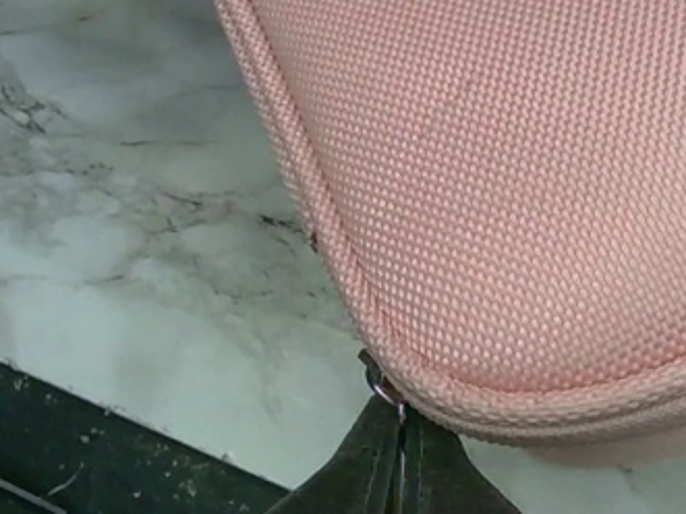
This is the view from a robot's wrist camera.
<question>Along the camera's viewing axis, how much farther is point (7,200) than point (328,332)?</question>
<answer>0.046 m</answer>
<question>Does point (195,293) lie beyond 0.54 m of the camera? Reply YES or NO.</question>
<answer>NO</answer>
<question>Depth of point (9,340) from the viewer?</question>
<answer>0.250 m</answer>
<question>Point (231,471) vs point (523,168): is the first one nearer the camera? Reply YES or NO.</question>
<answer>NO</answer>
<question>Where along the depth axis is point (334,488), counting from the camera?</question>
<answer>0.099 m</answer>
